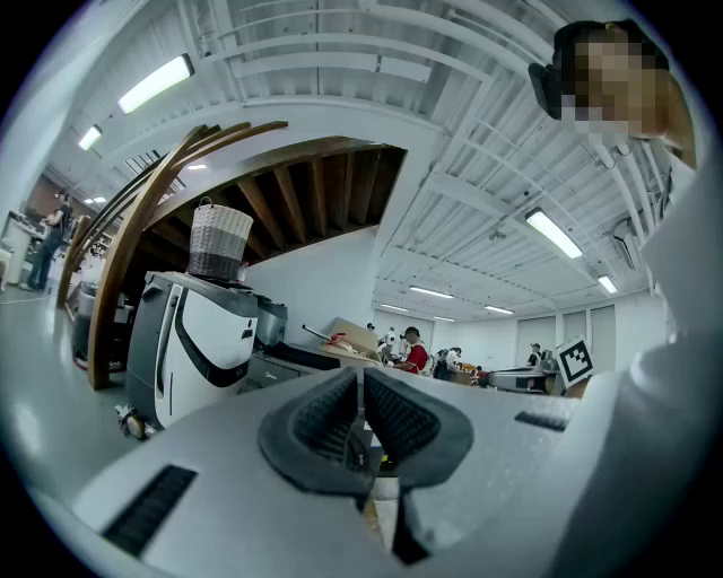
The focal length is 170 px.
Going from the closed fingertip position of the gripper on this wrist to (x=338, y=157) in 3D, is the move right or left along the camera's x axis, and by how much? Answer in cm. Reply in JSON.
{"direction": "left", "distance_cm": 18.3}

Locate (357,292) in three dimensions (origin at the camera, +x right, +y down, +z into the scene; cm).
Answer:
(-3.7, 8.0, 228.2)

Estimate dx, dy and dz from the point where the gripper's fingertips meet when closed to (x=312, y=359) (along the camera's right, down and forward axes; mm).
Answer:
(-233, 288, 641)

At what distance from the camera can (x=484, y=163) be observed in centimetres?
121.6

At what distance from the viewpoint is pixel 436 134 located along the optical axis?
0.936 meters

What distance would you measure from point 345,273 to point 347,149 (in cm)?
148.4

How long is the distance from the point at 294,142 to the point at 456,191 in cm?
149.5

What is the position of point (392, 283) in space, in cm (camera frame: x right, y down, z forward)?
(91.3, -8.8, 478.4)

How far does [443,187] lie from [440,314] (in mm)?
4938

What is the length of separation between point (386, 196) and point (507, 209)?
57.39 inches

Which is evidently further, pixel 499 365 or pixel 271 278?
pixel 499 365

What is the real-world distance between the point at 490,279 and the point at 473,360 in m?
3.564

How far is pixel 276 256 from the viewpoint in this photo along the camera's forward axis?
2092mm

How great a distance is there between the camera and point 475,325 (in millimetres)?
5875

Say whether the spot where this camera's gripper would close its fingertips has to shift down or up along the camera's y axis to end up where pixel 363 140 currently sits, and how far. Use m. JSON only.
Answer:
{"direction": "up", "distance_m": 1.170}

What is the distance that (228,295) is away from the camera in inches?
30.40

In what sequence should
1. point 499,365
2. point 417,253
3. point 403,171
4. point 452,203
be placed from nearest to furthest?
point 403,171 → point 452,203 → point 417,253 → point 499,365

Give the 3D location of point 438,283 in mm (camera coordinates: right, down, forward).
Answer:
(2125, -83, 4384)

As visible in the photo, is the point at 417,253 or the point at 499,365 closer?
the point at 417,253

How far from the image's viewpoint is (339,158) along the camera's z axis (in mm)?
1173

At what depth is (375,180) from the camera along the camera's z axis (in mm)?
1691

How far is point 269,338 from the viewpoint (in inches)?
56.27

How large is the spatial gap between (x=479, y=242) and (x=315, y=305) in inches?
106.78

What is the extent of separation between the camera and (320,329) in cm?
208.1

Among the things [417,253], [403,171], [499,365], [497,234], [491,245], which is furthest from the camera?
[499,365]

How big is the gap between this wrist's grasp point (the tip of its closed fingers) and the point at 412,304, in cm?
567.2

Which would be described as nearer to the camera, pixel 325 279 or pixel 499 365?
pixel 325 279
